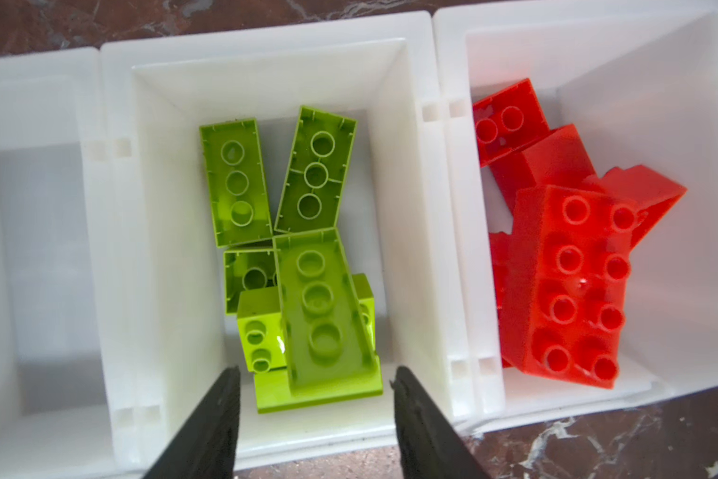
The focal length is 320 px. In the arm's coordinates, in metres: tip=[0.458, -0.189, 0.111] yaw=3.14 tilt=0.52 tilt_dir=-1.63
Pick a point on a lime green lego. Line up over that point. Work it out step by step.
Lime green lego: at (325, 132)
Going straight down, the gripper lands at: (311, 357)
Offset right in the image ≈ 0.010 m
Offset up in the image ≈ 0.092 m
Image right, in the arm's axes = (cos(yaw), sin(yaw)) = (cos(3.14), sin(3.14)) = (-1.000, 0.002)
Image up, in the arm's axes = (-sin(yaw), cos(yaw)) = (-0.002, -1.000)
Move = offset right × image right + offset up × image up = 0.010 × (-1.000, 0.002) + 0.092 × (-0.002, -1.000) = (-0.010, -0.092) m
Goal = tip + move = (0.458, -0.189) + (-0.010, -0.092) = (0.448, -0.281) m
Length of the move = √((-0.010)² + (-0.092)²) = 0.093 m
Lined up already (within 0.02 m)? 0.093 ≥ 0.02, so no
